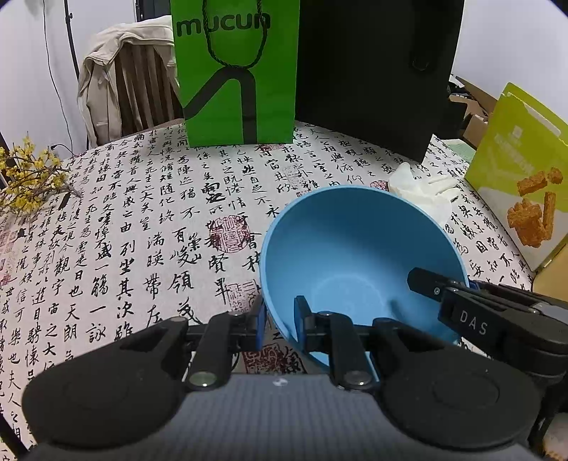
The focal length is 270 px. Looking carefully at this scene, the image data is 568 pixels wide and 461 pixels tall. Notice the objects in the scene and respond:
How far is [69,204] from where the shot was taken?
321 millimetres

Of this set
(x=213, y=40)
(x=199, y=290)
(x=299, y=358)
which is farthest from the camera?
(x=213, y=40)

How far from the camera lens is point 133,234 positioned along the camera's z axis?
11.29 inches

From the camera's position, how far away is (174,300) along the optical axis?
0.768 feet

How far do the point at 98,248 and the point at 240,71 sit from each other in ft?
0.995

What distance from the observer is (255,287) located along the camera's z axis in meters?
0.248

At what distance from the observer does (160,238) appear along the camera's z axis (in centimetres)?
28.3

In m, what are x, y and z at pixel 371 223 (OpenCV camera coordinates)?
(0.078, -0.011, 0.222)

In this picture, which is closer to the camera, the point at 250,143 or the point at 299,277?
the point at 299,277

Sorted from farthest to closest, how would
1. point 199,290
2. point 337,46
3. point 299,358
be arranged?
point 337,46 > point 199,290 > point 299,358

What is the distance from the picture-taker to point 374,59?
328 millimetres

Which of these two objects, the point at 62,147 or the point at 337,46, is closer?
the point at 337,46

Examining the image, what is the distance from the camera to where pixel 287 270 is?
7.96 inches

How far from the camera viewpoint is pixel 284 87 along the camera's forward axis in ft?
1.138

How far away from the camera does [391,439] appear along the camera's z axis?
0.037 m

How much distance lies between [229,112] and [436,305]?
373 millimetres

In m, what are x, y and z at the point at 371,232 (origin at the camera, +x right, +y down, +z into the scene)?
(0.079, -0.004, 0.224)

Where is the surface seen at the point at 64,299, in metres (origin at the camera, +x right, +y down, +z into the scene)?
(-0.245, 0.072, 0.220)

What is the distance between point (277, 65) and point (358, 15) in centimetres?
15.9

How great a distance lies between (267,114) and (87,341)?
1.263 ft

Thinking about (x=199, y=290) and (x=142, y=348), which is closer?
(x=142, y=348)

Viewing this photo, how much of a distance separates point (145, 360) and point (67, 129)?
6.024 feet

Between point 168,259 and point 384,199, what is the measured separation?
22.1 cm
